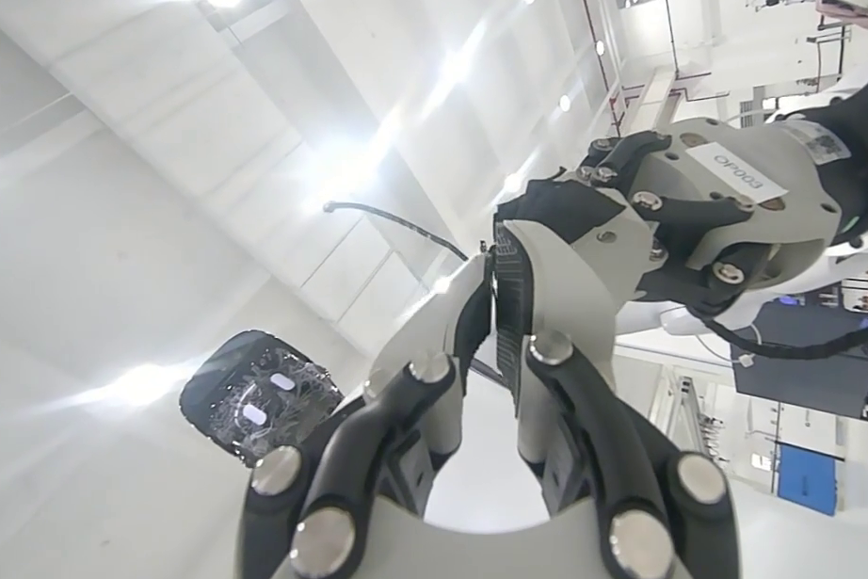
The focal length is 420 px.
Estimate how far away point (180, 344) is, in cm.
415.4
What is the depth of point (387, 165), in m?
5.50
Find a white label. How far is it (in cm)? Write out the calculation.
Position in the image: (718, 159)
Endpoints: (697, 146), (772, 198)
Size in the image = sqrt((772 - 697)^2 + (198 - 146)^2) = 91 px
True size: about 3.4 cm
Depth = focal length * true size / size in the image = 420 * 3.4 / 91 = 15.7 cm
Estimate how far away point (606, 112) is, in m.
7.88
